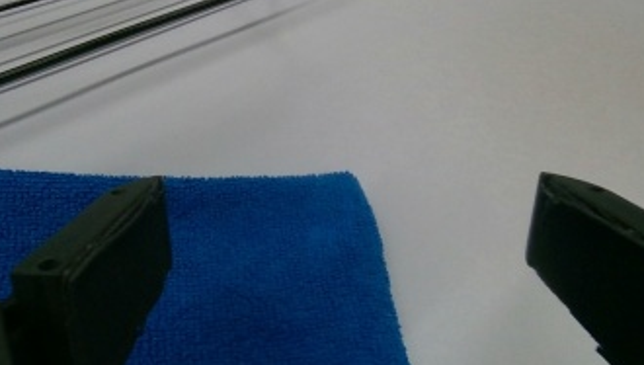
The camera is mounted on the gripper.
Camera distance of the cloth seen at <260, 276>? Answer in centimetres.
About 14.4 cm.
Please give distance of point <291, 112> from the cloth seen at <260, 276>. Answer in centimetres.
Estimated: 8.3 cm.
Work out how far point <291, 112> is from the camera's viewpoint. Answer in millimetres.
It's about 197 mm away.
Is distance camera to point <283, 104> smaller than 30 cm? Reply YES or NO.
YES
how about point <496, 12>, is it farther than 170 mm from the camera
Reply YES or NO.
YES
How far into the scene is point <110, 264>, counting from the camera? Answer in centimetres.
Around 6.8 cm.
